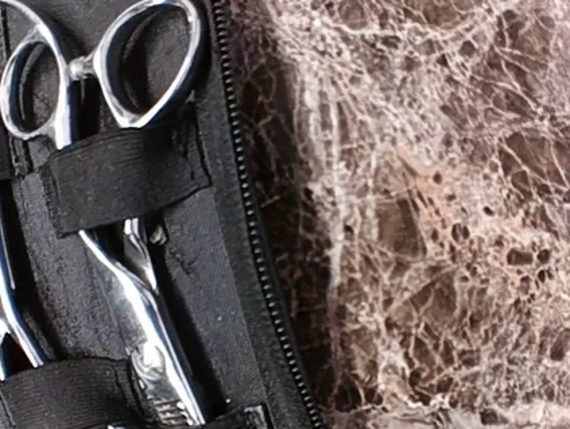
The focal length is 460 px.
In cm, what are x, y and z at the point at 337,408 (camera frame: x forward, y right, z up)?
(9.6, 1.1, -4.3)

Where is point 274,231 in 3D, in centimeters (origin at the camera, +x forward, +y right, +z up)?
(9.7, -0.2, -0.4)

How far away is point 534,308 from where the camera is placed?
0.087 m

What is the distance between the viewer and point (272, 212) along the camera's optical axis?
0.319ft

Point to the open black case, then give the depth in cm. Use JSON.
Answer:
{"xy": [231, 232], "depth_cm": 9.0}

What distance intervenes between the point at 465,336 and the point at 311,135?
0.053 meters

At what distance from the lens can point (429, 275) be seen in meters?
0.091

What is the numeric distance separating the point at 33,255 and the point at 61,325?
19 mm

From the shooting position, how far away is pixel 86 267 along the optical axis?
3.94 inches

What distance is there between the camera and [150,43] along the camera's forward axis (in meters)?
0.092

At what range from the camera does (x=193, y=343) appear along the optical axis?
0.092 m

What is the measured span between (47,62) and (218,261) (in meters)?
0.065

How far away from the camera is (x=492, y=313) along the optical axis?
8.9cm

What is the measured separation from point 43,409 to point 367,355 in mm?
79

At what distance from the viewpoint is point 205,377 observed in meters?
0.092
